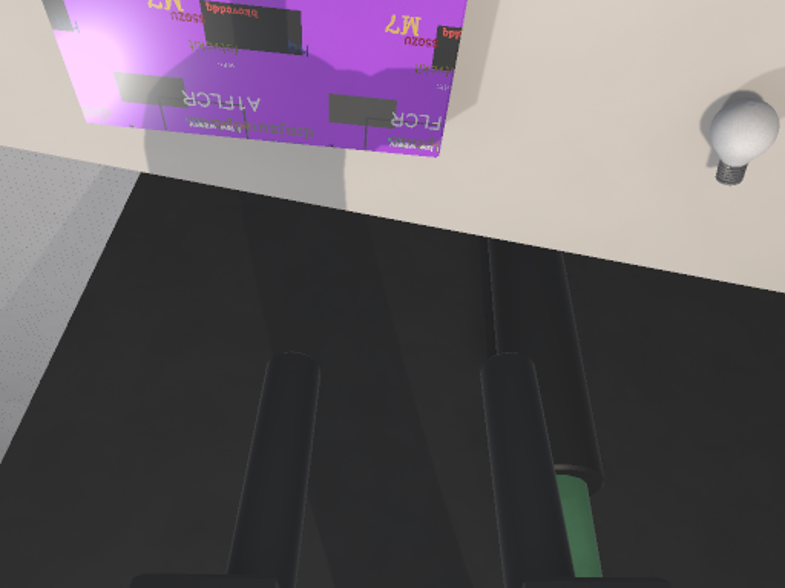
left/right shift for the bulb near (742, 137): 145 mm to the right
Euclidean distance to pixel (134, 48) from fingertips: 184 mm
gripper lateral delta to pixel (759, 250): 205 mm to the right
pixel (315, 98) left/right from fingers: 35 mm to the left
end effector to the bulb near (742, 137) axial: 145 mm
